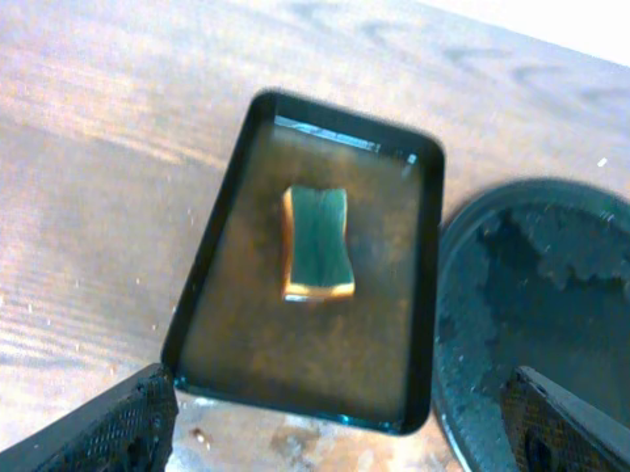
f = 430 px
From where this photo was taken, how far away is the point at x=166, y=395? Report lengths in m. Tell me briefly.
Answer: The camera is separated from the point at x=166, y=395 by 0.098 m.
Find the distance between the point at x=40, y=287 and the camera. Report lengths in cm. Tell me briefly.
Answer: In this image, the depth of the point at x=40, y=287 is roughly 32.3 cm.
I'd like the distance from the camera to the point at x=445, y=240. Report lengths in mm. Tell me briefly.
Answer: From the viewpoint of this photo, the point at x=445, y=240 is 388 mm away.
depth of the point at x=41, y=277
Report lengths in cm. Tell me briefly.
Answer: From the viewpoint of this photo, the point at x=41, y=277 is 32.6 cm away.
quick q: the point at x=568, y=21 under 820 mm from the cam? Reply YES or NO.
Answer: YES.
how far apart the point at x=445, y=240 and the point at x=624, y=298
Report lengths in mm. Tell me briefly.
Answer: The distance from the point at x=445, y=240 to the point at x=624, y=298 is 200 mm.
